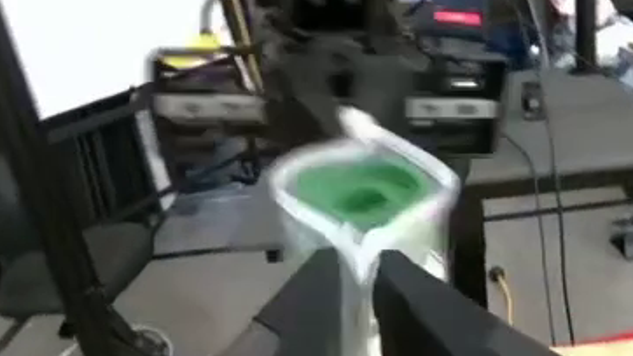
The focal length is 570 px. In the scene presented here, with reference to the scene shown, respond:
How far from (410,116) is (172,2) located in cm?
292.6

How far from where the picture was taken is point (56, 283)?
1.905 ft

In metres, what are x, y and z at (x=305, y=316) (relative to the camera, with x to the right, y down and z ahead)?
(-0.002, 0.019, 0.076)

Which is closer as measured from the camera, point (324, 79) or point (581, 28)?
point (324, 79)

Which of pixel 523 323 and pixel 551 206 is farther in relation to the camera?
pixel 551 206

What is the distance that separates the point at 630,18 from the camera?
2.901 m

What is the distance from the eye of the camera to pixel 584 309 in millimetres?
2150

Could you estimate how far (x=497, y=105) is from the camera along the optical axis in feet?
0.981

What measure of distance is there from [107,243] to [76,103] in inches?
43.15

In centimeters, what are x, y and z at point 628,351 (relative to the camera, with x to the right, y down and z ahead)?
(43.2, 24.1, 78.5)

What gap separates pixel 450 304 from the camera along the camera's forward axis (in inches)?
3.15

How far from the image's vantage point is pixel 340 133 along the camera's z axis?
9.25 inches

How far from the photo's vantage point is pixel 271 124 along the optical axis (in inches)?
11.02

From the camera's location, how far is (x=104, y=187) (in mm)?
2953

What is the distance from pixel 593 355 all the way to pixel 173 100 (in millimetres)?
743

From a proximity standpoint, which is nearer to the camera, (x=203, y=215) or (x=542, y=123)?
(x=542, y=123)

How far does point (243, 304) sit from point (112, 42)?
1.427 metres

